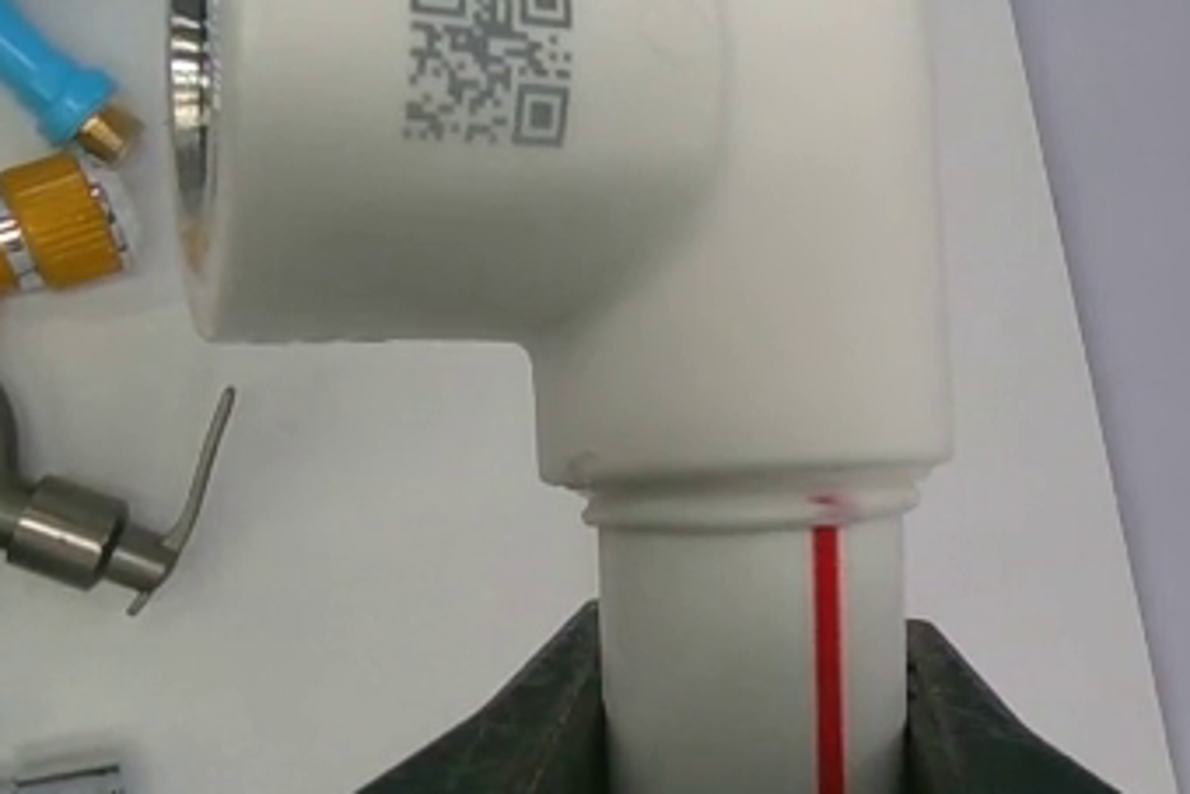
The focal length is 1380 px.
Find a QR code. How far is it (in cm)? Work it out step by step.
Pixel: (491, 29)
Edges: (412, 49), (573, 53)
Size in pixels = √((573 - 412)² + (53 - 49)²) = 161 px
True size ≈ 1.0 cm
Distance from the camera = focal length × true size / size in pixels = 1380 × 1.0 / 161 = 8.6 cm
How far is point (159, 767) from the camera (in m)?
0.439
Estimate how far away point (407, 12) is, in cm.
8.2
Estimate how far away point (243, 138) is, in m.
0.079
